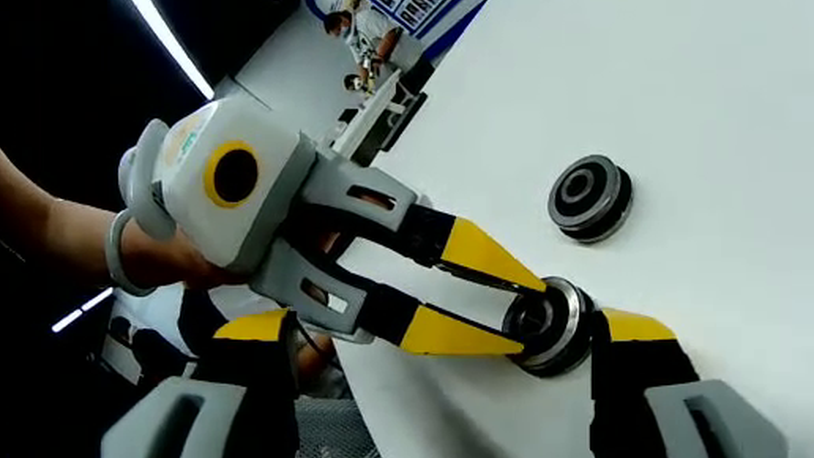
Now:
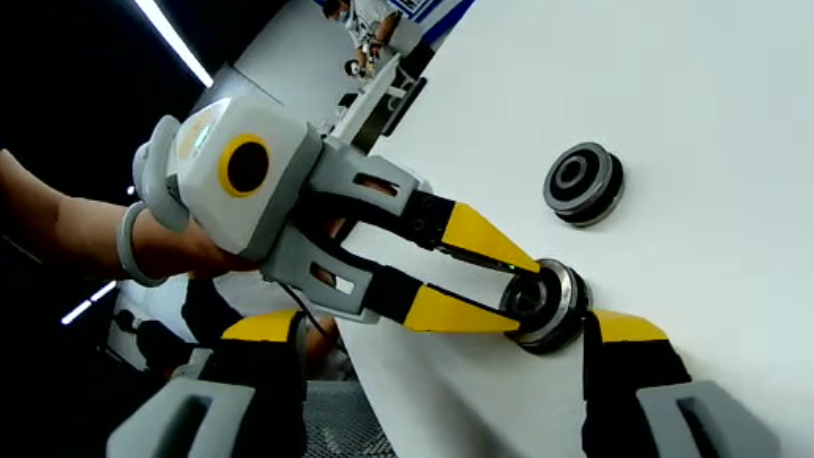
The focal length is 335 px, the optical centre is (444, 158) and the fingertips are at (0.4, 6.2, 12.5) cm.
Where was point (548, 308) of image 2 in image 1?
[554, 329]
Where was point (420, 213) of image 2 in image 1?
[418, 229]
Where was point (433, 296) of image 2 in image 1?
[431, 316]
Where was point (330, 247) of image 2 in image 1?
[323, 262]
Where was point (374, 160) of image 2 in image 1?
[370, 172]
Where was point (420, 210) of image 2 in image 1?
[418, 226]
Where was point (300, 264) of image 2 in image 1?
[290, 280]
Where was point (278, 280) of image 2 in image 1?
[268, 295]
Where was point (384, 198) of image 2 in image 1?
[380, 212]
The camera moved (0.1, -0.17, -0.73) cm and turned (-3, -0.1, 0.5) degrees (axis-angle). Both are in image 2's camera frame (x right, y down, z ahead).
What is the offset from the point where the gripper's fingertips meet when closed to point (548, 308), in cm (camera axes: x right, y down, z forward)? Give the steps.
Match in image 1: (554, 329)
Lens distortion: too large to triangulate
Depth by eye ≈ 12.4 cm
Right of the camera ≈ 4.3 cm
Down from the camera ≈ 6.2 cm
Offset = (right, down, depth) - fingertips = (4.3, 6.2, 12.4) - (0.4, 6.2, 12.5) = (3.9, 0.0, -0.1) cm
Would the fingertips close on that exact spot? maybe
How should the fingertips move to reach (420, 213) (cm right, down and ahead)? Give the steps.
Match in image 1: (418, 229)
Lens distortion: small
Corrected for the turn = (418, 229) rotated by (3, 0.1, -0.5) degrees = (419, 211)
Disparity in y = 211 - 213 = -2 px, too small to triangulate
Depth by eye ≈ 15.2 cm
Right of the camera = (x - centre x) × depth / focal length = (420 - 444) × 15.2 / 335 = -1.1 cm
Down from the camera = (y - centre y) × depth / focal length = (213 - 158) × 15.2 / 335 = 2.5 cm
Offset = (right, down, depth) - fingertips = (-1.1, 2.5, 15.2) - (0.4, 6.2, 12.5) = (-1.5, -3.7, 2.7) cm
Would the fingertips close on that exact spot? no
